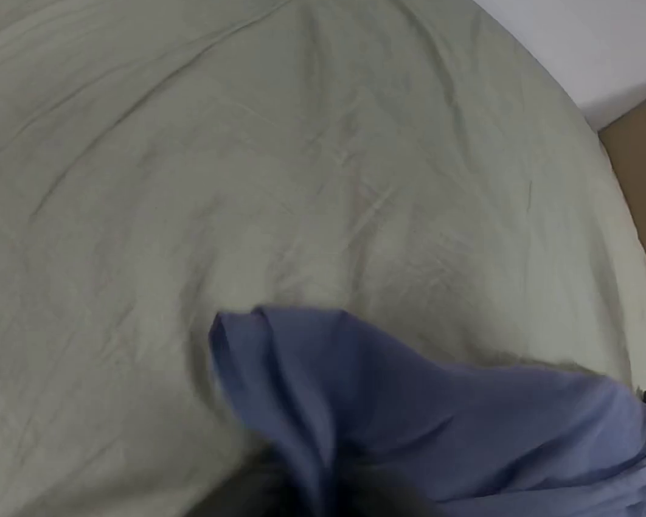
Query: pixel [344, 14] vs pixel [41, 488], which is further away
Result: pixel [344, 14]
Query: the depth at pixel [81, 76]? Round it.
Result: roughly 12 centimetres
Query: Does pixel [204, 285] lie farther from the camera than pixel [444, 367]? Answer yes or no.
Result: no
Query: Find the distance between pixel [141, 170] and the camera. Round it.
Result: roughly 12 centimetres
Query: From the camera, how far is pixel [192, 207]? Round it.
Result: roughly 12 centimetres
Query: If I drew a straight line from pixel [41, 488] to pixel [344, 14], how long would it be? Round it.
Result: roughly 35 centimetres
